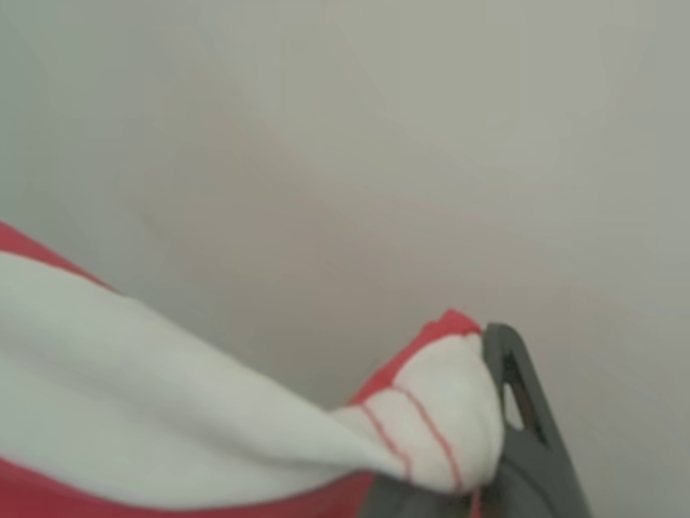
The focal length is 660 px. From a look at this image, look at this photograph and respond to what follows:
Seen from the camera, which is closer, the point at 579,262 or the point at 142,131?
the point at 579,262

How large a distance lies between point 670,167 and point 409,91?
5.38 inches

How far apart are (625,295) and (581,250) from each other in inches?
1.48

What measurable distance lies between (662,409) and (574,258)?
12.3 cm

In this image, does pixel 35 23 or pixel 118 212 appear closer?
pixel 35 23

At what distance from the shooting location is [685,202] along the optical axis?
0.986ft

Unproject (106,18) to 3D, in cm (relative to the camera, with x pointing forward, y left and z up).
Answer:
(39.2, 12.9, 13.3)

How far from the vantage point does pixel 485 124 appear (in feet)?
1.068

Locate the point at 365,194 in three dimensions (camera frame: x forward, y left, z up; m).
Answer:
(0.384, -0.012, 0.037)

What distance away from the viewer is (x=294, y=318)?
0.473m

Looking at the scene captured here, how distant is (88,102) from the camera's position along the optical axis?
43.5 cm

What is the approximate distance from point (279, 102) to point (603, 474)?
32.7cm

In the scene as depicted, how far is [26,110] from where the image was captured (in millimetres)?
461

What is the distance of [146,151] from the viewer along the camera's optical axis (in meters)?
0.438

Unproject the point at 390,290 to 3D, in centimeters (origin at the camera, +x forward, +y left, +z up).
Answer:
(42.0, -2.9, -2.0)

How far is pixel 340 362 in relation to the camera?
0.479 m

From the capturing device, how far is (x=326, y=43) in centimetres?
34.0

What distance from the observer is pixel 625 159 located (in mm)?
303

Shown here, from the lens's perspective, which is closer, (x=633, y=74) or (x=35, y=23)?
(x=633, y=74)

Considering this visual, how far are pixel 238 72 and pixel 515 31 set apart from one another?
0.514 ft

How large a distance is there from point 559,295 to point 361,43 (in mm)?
177

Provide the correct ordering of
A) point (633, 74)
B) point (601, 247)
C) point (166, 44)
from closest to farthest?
point (633, 74) < point (601, 247) < point (166, 44)

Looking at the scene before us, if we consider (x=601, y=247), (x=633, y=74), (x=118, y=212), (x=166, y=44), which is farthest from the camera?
(x=118, y=212)
